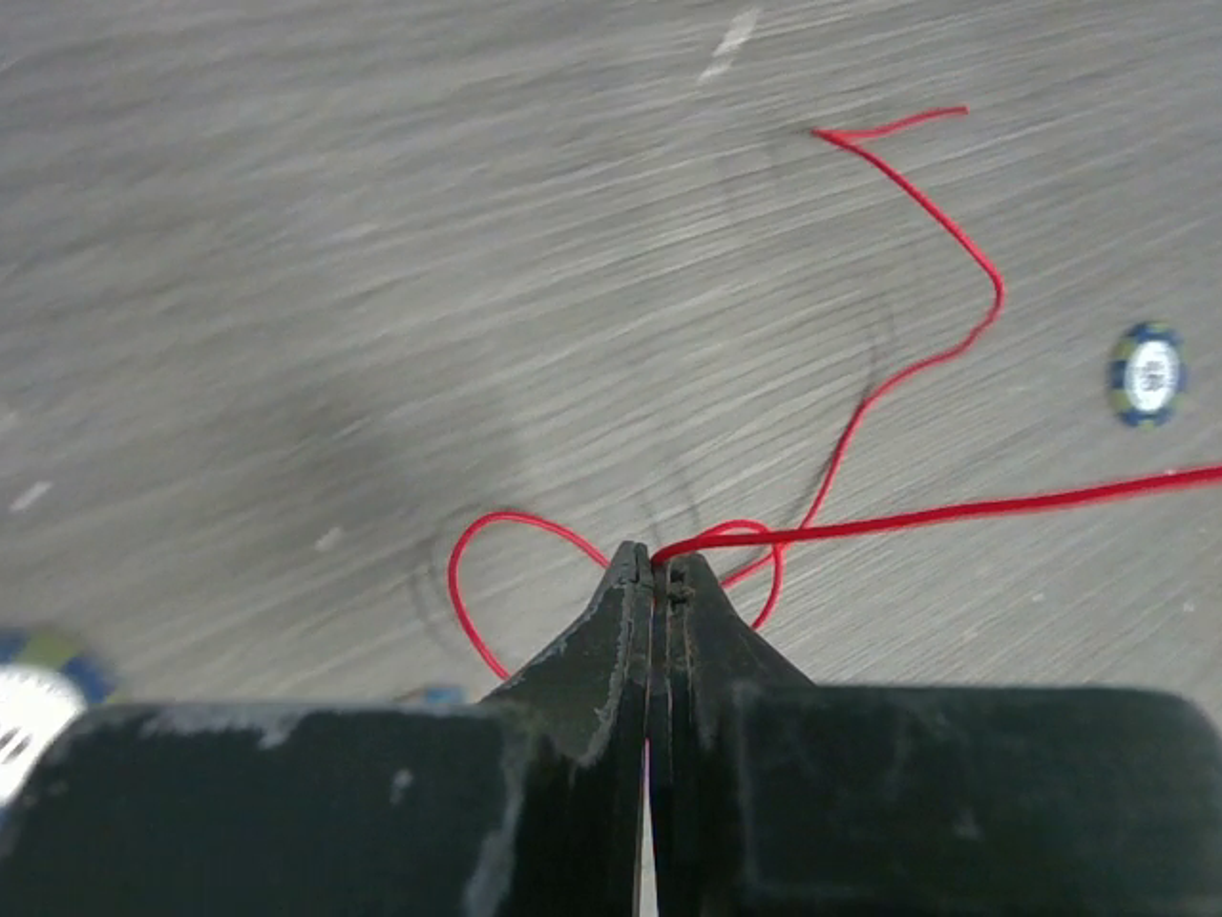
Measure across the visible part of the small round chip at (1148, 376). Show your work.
Real size ≈ 3.9 cm
Endpoints: (1148, 321), (1148, 425)
Size in pixels = 425 - 321 = 104 px
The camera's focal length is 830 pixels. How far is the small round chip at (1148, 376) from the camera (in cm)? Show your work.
Depth = focal length · real size / size in pixels = 830 · 3.9 / 104 = 31.1 cm
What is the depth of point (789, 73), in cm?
22.5
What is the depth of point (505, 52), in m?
0.190
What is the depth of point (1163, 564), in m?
0.332
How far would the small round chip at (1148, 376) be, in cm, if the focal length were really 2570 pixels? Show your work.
Depth = focal length · real size / size in pixels = 2570 · 3.9 / 104 = 96.4 cm
